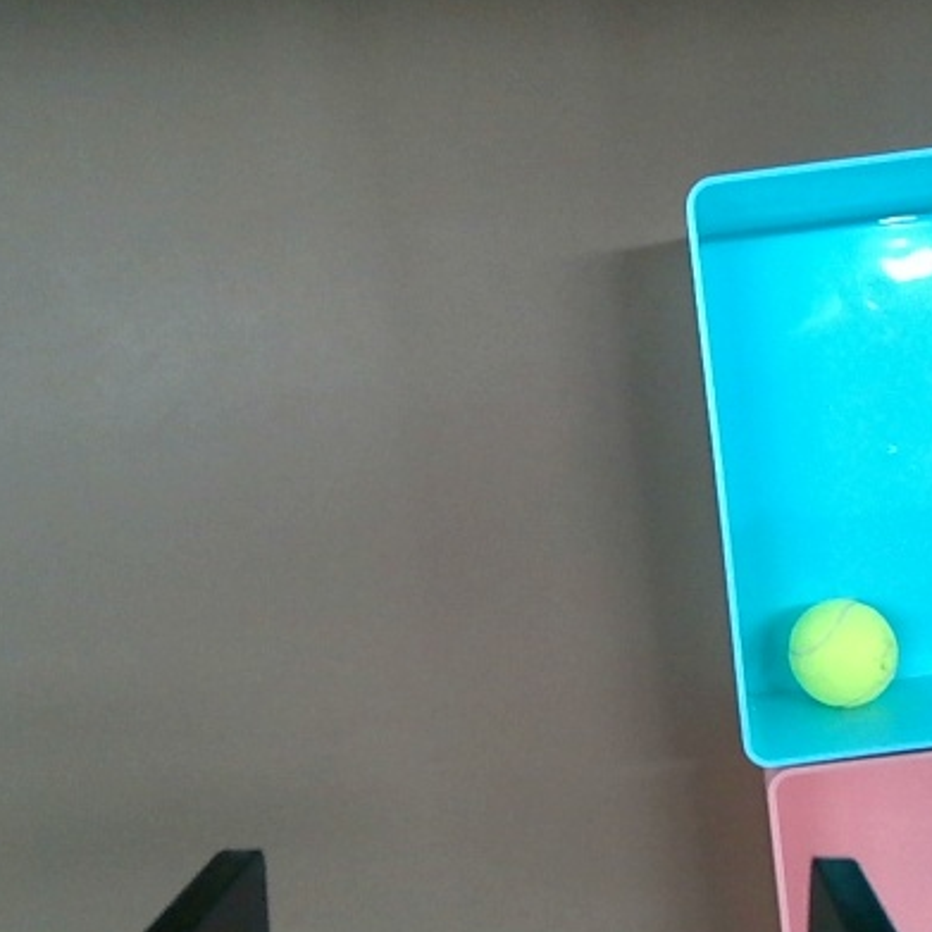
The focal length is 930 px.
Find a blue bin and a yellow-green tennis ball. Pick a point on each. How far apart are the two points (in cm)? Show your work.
Blue bin: at (930, 322), depth ~ 57.7 cm
Yellow-green tennis ball: at (842, 656), depth ~ 56.4 cm
Difference across the image ~ 21.6 cm
Depth difference = 57.7 - 56.4 = 1.3 cm
Total distance = sqrt(difference across the image**2 + depth difference**2) = sqrt(21.6**2 + 1.3**2) = 21.6 cm
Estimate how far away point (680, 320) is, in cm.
57.9
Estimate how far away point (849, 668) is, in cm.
56.4
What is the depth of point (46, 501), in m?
0.604
